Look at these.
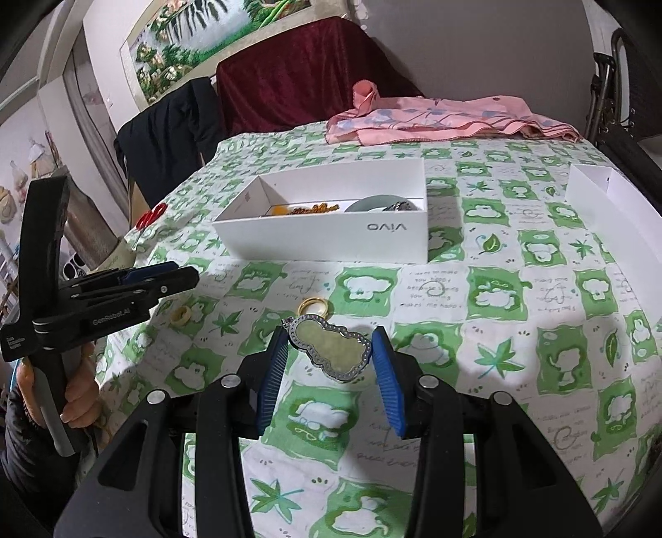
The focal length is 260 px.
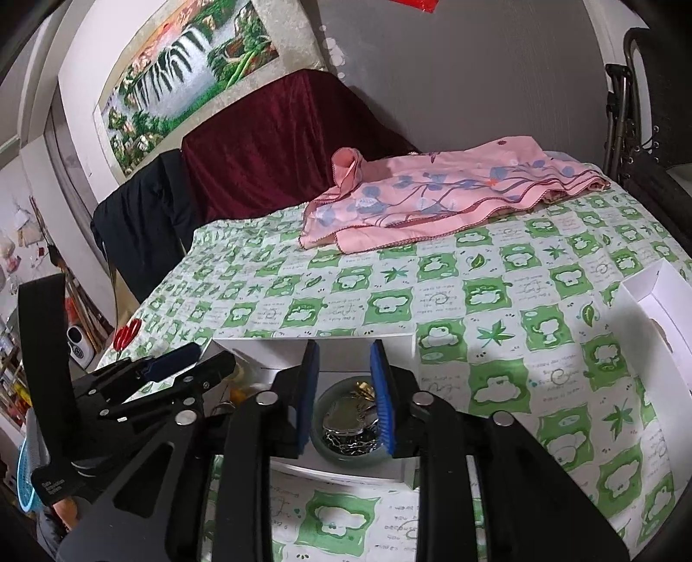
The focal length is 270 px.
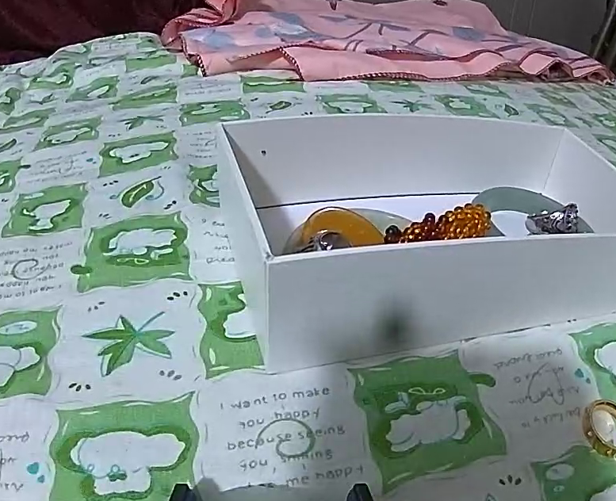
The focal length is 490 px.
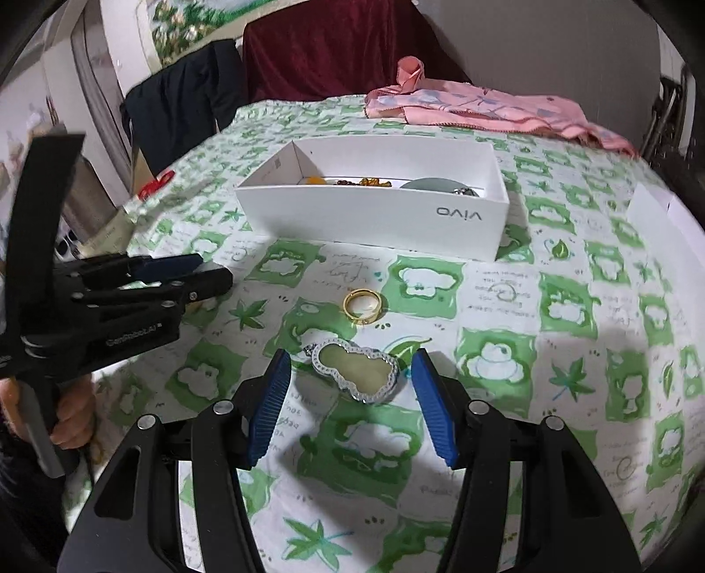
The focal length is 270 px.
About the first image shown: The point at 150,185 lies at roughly 81.2cm from the camera.
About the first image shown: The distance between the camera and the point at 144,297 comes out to 12.6cm.
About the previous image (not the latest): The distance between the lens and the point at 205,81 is 35.8cm.
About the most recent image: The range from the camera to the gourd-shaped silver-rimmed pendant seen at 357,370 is 12.4cm.
